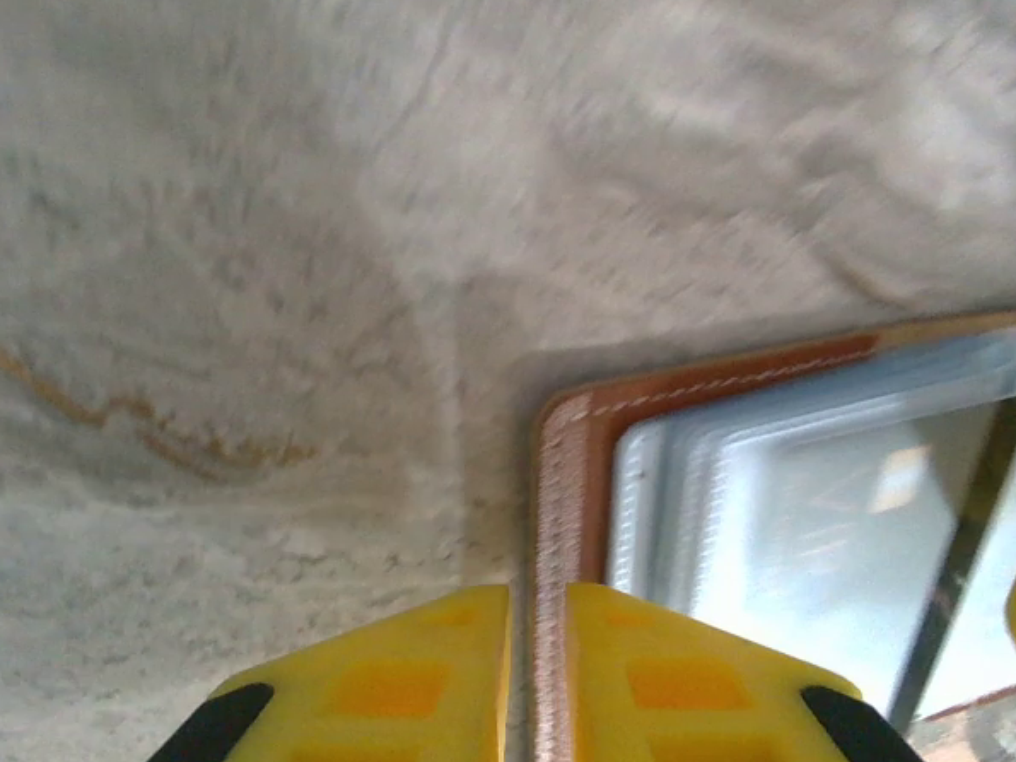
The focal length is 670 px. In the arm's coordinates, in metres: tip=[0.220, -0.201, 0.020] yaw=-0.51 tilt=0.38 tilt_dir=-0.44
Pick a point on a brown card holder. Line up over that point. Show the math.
Brown card holder: at (584, 419)
Spot straight below the gripper: (518, 586)
Gap right in the image ≈ 0.009 m
Gap up in the image ≈ 0.027 m
Image right, in the arm's axes = (cos(yaw), sin(yaw)) = (cos(-0.51), sin(-0.51)) = (0.873, -0.488)
Image up, in the arm's axes = (-sin(yaw), cos(yaw)) = (0.488, 0.873)
Move = gap right × image right + gap up × image up = 0.009 × (0.873, -0.488) + 0.027 × (0.488, 0.873) = (0.021, 0.019) m
Target = tip + move = (0.220, -0.201) + (0.021, 0.019) = (0.241, -0.182) m
Length of the move = √(0.021² + 0.019²) = 0.028 m
Already lined up (within 0.02 m)? 0.028 ≥ 0.02, so no
